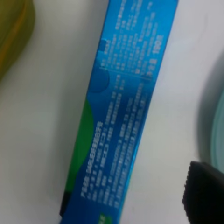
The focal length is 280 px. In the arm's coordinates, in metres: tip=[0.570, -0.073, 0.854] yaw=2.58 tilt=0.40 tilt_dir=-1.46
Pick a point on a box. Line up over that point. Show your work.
Box: pixel (122, 107)
Spot straight below the gripper: (106, 153)
Offset right in the picture ≈ 0.010 m
Offset up in the picture ≈ 0.030 m
Picture right, in the arm's axes = (cos(yaw), sin(yaw)) = (cos(2.58), sin(2.58)) = (-0.846, 0.533)
Picture up, in the arm's axes = (-sin(yaw), cos(yaw)) = (-0.533, -0.846)
Move = offset right × picture right + offset up × picture up = 0.010 × (-0.846, 0.533) + 0.030 × (-0.533, -0.846) = (-0.024, -0.020) m
Goal = tip + move = (0.570, -0.073) + (-0.024, -0.020) = (0.546, -0.093) m
Distance to move = √((-0.024)² + (-0.020)²) = 0.031 m
Lined up before the move (within 0.02 m)? 0.031 ≥ 0.02, so no
